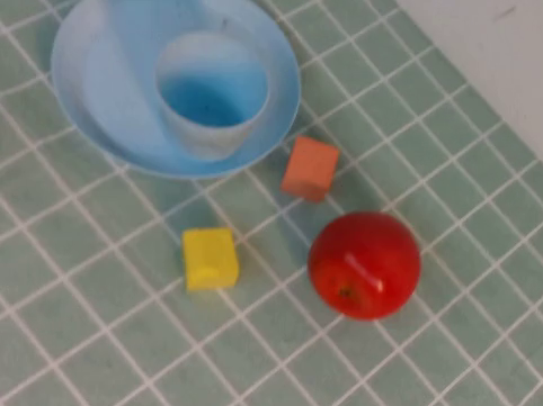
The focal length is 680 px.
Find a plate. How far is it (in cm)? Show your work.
Location: (96, 53)
Edge pixels: (66, 16), (288, 132)
Apparent size = √((288 - 66)² + (132 - 16)²) = 250 px
Actual size ≈ 19.3 cm
Depth = focal length · actual size / apparent size = 680 · 19.3 / 250 = 52.5 cm
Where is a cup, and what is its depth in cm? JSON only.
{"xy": [212, 92], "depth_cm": 56.3}
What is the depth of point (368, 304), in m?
0.488
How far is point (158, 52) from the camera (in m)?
0.568
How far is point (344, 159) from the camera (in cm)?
58.4
